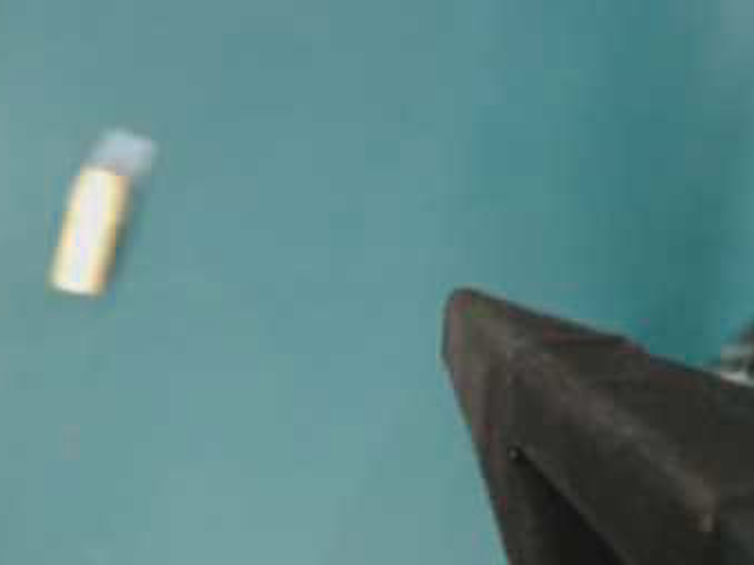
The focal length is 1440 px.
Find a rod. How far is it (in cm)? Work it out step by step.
Location: (92, 225)
Endpoints: (67, 292), (128, 132)
Span in the image = sqrt((128 - 67)^2 + (292 - 132)^2) = 171 px
Real span ≈ 3.6 cm
Depth = focal length * real span / span in the image = 1440 * 3.6 / 171 = 30.3 cm
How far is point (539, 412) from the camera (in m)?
0.129
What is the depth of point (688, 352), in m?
0.313
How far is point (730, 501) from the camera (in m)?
0.090
